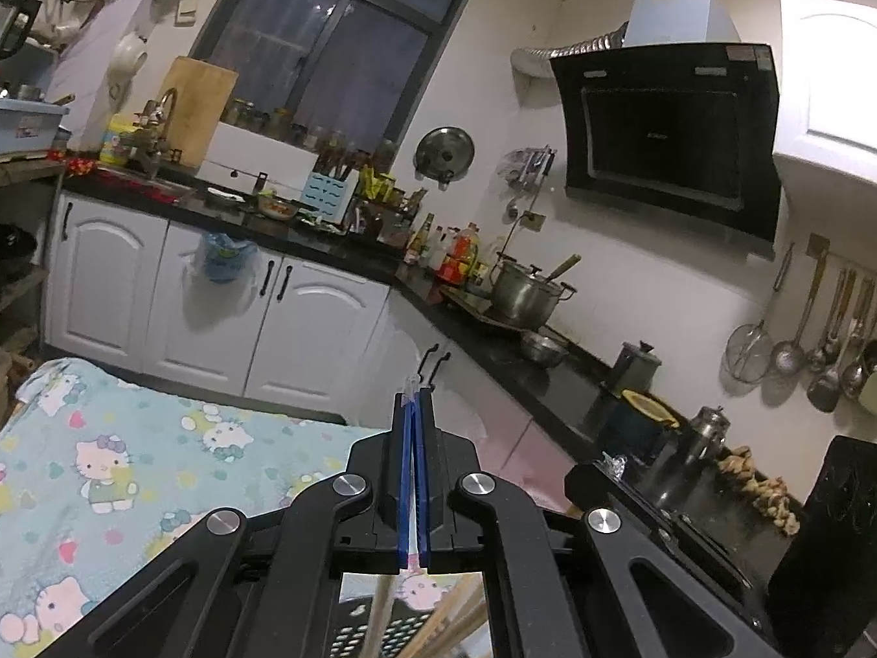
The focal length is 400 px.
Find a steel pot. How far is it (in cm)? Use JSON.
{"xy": [523, 299], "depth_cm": 122.6}
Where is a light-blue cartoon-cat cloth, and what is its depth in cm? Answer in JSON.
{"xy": [105, 468], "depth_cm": 36.2}
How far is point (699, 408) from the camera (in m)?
0.89
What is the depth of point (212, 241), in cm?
112.0
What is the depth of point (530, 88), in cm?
191.1
